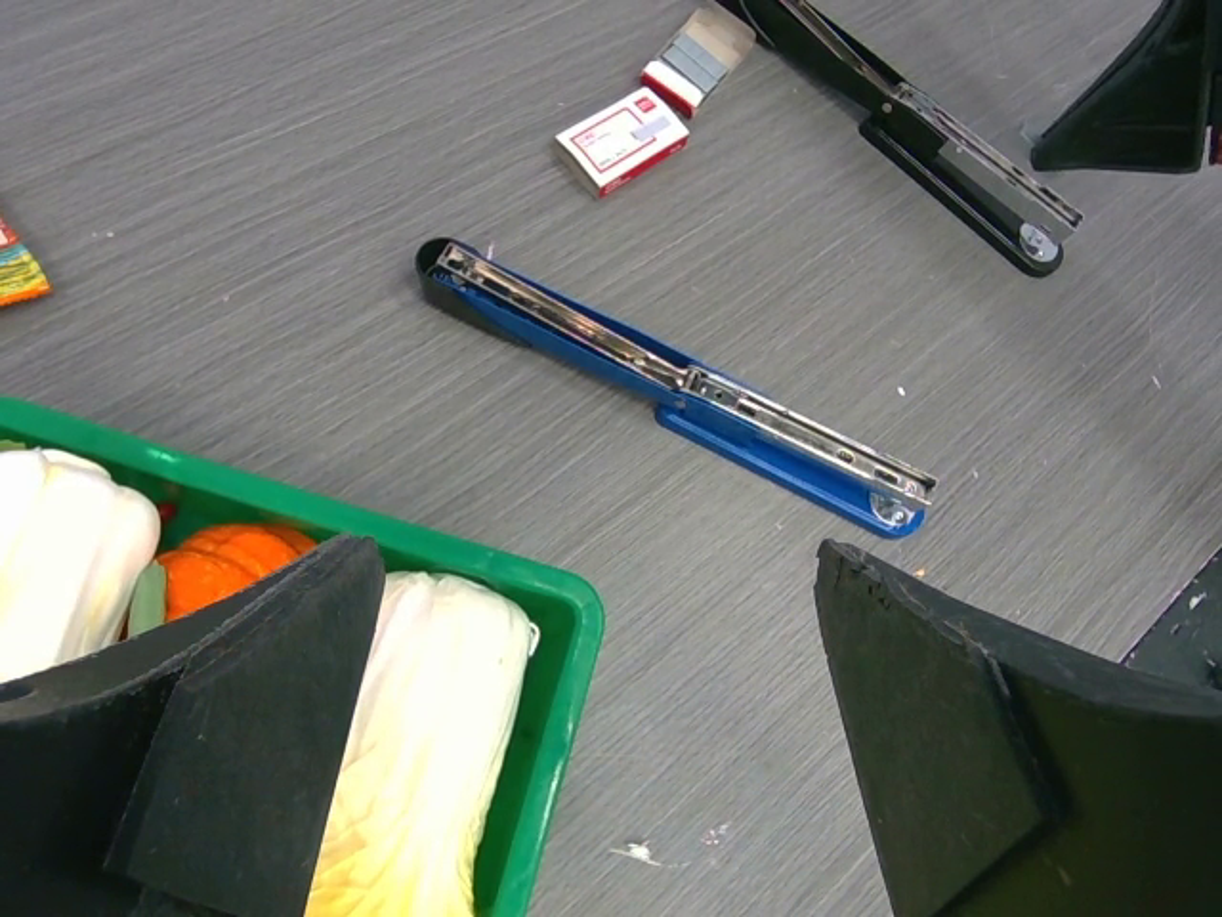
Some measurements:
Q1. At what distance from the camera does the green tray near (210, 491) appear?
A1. 27.1 centimetres

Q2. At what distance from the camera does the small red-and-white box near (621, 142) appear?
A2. 41.1 centimetres

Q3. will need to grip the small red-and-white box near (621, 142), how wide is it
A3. 4.2 centimetres

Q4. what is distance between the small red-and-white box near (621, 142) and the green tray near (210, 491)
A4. 27.8 centimetres

